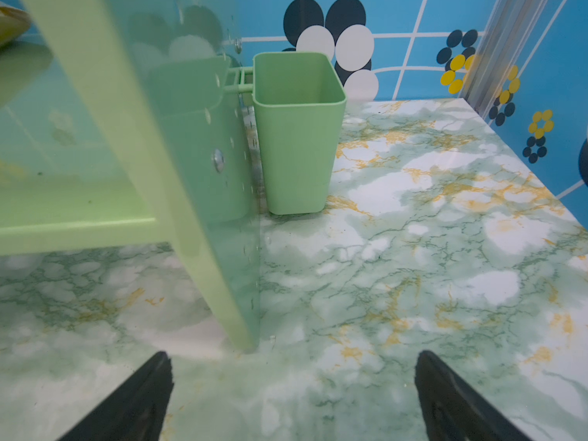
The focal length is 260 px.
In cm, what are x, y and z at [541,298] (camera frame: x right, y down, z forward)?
(18.1, 5.4, 19.2)

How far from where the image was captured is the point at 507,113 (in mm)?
372

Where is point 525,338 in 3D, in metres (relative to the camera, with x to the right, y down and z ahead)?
(0.153, 0.073, 0.175)

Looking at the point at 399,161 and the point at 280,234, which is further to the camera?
the point at 399,161

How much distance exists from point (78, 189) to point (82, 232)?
18mm

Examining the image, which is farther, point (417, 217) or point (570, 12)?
point (570, 12)

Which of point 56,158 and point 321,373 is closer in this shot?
point 56,158

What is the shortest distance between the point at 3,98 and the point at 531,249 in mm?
363

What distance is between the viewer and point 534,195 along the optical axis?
256 mm

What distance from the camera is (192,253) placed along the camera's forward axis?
0.088m

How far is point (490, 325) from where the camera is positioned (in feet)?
0.591

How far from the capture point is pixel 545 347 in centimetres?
17.1

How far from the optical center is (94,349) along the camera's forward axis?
17.5 cm

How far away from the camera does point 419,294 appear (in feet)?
0.640

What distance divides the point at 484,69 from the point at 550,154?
15.4 cm

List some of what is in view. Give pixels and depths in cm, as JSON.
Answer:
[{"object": "green cup", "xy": [296, 130], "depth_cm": 17.1}]

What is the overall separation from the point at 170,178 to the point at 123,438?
68 mm

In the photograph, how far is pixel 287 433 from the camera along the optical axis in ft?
0.479
